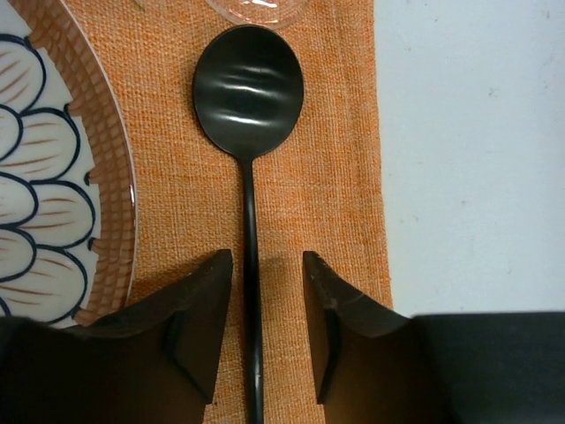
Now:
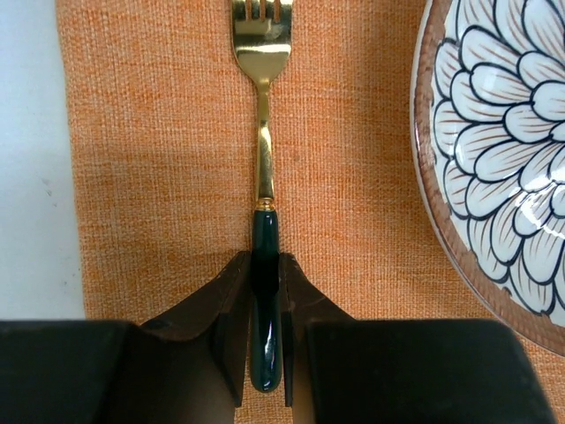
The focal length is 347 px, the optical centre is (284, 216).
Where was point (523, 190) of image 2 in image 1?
out of view
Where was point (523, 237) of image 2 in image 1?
out of view
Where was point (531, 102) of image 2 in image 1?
out of view
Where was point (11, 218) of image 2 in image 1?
out of view
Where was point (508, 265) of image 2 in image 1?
out of view
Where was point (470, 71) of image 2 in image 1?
out of view
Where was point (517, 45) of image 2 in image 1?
out of view
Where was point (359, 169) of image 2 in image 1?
out of view
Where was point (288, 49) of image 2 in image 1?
out of view
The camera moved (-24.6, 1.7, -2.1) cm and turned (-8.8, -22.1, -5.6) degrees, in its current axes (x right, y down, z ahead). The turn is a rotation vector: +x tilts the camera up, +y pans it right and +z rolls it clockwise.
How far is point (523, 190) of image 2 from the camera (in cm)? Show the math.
Same point in image 1: out of view, so can't triangulate
Estimated depth ~ 15.1 cm
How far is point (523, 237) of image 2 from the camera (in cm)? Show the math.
Same point in image 1: out of view, so can't triangulate
Estimated depth ~ 15.2 cm
